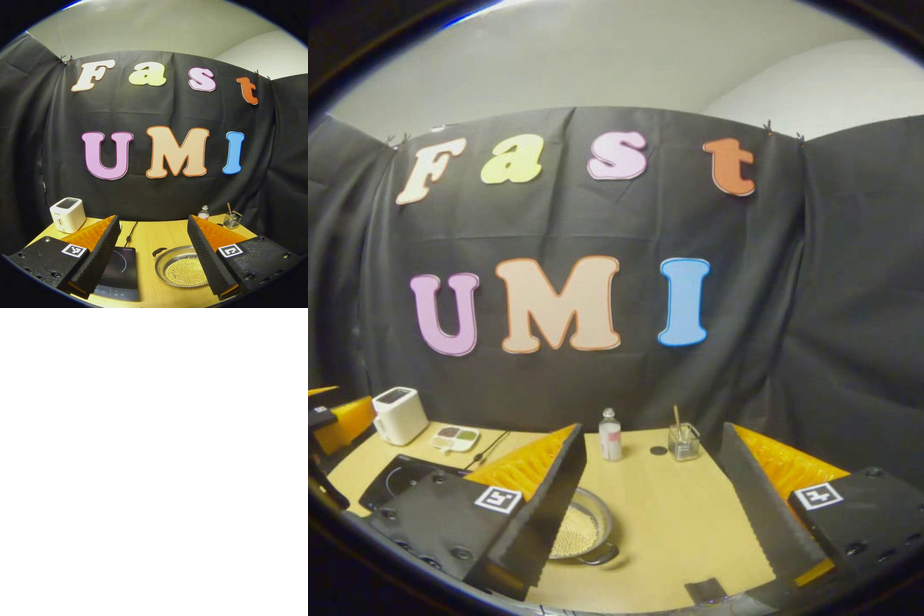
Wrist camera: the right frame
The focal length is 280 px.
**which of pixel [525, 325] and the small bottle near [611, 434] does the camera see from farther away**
I'd go with pixel [525, 325].

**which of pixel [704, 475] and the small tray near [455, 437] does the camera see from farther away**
I'd go with the small tray near [455, 437].

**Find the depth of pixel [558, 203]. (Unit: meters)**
Pixel [558, 203] sits about 0.839 m away.

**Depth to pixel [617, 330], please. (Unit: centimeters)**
It's roughly 87.5 cm from the lens.

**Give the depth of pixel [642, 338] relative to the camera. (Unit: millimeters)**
I'd estimate 883 mm.

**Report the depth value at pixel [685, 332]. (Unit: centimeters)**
Looks like 88.7 cm.

